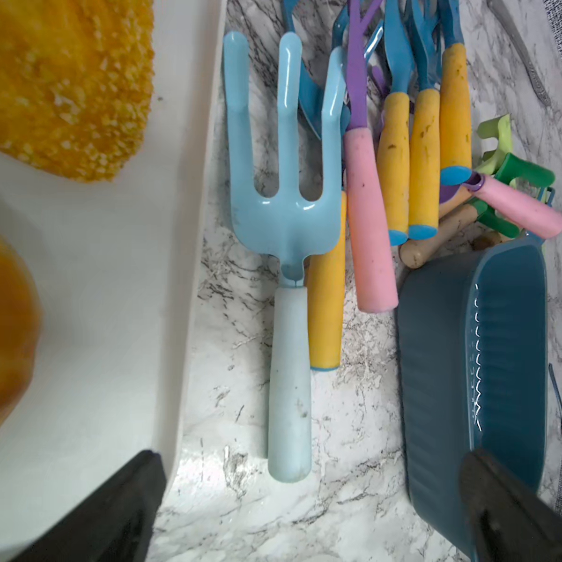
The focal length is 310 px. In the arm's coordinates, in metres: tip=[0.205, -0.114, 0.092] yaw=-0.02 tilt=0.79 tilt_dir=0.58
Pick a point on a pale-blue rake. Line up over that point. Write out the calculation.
Pale-blue rake: pixel (287, 340)
Going straight down, the gripper lands at: (198, 383)
Error right in the image ≈ 0.042 m
Error up in the image ≈ 0.019 m
Image right, in the arm's axes = (cos(yaw), sin(yaw)) = (cos(-0.02), sin(-0.02)) = (1.000, -0.020)
Image up, in the arm's axes = (-sin(yaw), cos(yaw)) = (0.020, 1.000)
Move = error right × image right + error up × image up = 0.042 × (1.000, -0.020) + 0.019 × (0.020, 1.000) = (0.042, 0.018) m
Goal = tip + move = (0.205, -0.114) + (0.042, 0.018) = (0.247, -0.096) m
Length of the move = √(0.042² + 0.018²) = 0.046 m
Lined up already (within 0.02 m)? 0.046 ≥ 0.02, so no
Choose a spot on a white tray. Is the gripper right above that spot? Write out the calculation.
White tray: pixel (119, 292)
Going straight down, the gripper lands at: (198, 383)
Error right in the image ≈ -0.035 m
Error up in the image ≈ 0.046 m
Image right, in the arm's axes = (cos(yaw), sin(yaw)) = (cos(-0.02), sin(-0.02)) = (1.000, -0.020)
Image up, in the arm's axes = (-sin(yaw), cos(yaw)) = (0.020, 1.000)
Move = error right × image right + error up × image up = -0.035 × (1.000, -0.020) + 0.046 × (0.020, 1.000) = (-0.034, 0.047) m
Goal = tip + move = (0.205, -0.114) + (-0.034, 0.047) = (0.171, -0.067) m
Length of the move = √((-0.034)² + 0.047²) = 0.058 m
Lined up (within 0.02 m)? 0.058 ≥ 0.02, so no
